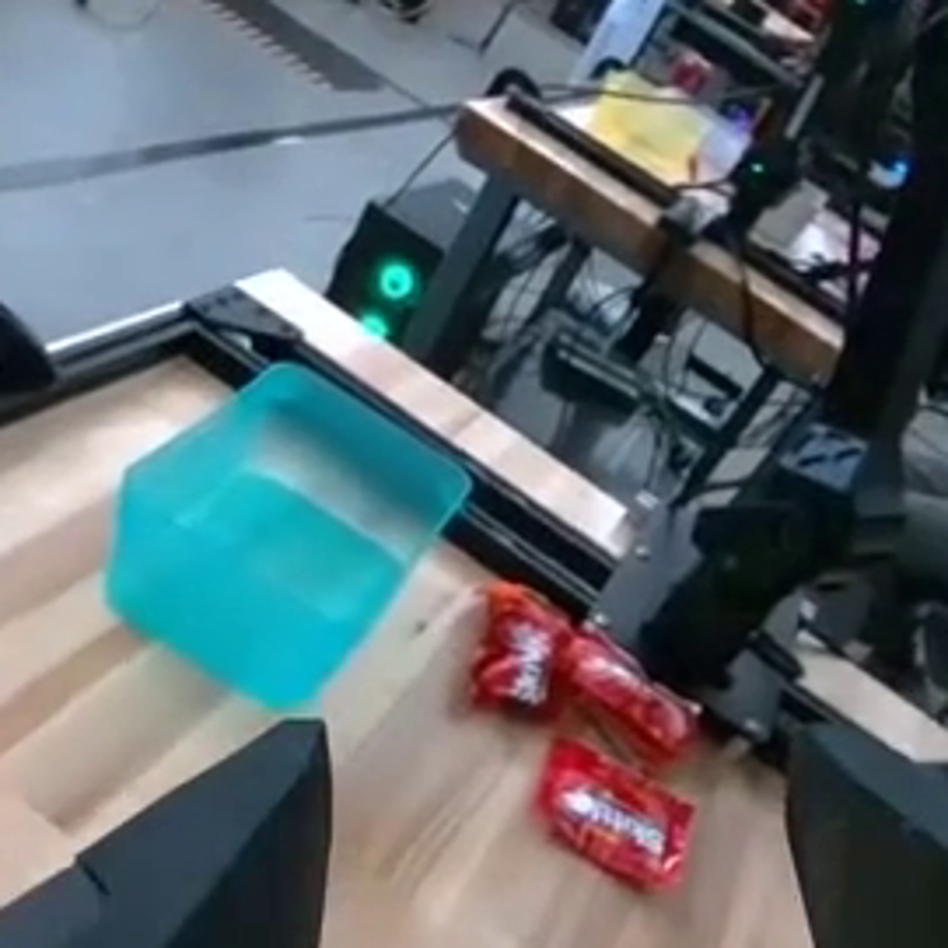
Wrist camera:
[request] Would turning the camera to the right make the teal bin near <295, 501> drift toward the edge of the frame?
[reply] yes
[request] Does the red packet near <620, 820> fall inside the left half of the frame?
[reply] no
